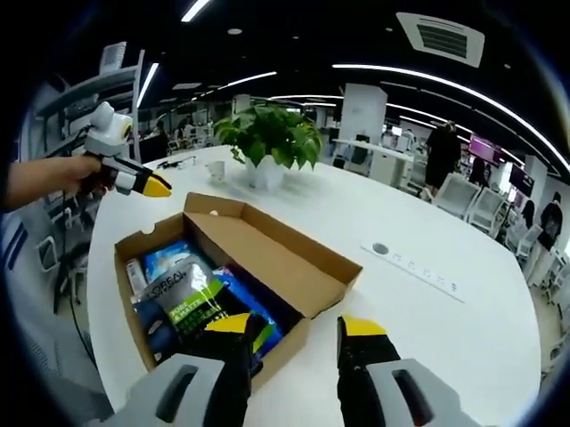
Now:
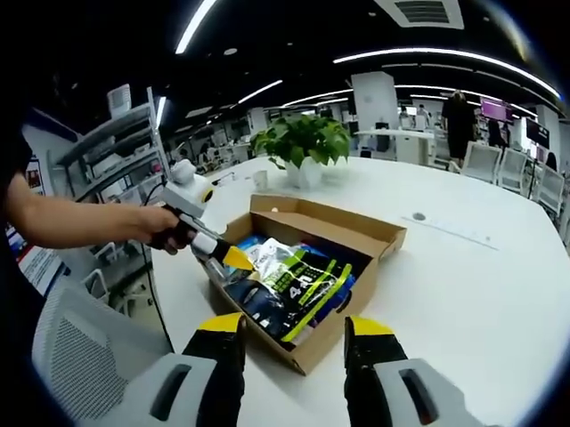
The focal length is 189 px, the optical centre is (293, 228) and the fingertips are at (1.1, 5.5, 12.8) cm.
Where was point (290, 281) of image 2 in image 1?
[197, 324]
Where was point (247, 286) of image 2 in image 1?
[153, 313]
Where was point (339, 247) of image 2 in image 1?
[266, 290]
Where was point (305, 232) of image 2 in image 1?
[229, 257]
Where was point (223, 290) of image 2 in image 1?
[132, 307]
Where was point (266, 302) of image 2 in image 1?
[168, 343]
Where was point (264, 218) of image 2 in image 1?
[195, 225]
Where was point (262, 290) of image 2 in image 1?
[166, 325]
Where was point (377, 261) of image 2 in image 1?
[310, 320]
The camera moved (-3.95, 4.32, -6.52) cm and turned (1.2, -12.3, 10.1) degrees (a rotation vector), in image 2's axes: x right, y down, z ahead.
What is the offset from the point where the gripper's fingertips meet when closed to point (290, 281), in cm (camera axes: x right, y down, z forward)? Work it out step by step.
In image 1: (197, 324)
Lens distortion: too large to triangulate
Estimated depth ~ 22.9 cm
Right of the camera ~ -0.4 cm
Down from the camera ~ 6.7 cm
From the fingertips = (right, down, depth) - fingertips = (-0.4, 6.7, 22.9) - (1.1, 5.5, 12.8) = (-1.5, 1.2, 10.1) cm
Would closing now pinch that exact spot? no
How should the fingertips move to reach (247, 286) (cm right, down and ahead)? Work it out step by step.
In image 1: (153, 313)
Lens distortion: too large to triangulate
Estimated depth ~ 24.2 cm
Right of the camera ~ -6.3 cm
Down from the camera ~ 8.0 cm
From the fingertips = (right, down, depth) - fingertips = (-6.3, 8.0, 24.2) - (1.1, 5.5, 12.8) = (-7.4, 2.5, 11.4) cm
Would closing now pinch that exact spot? no
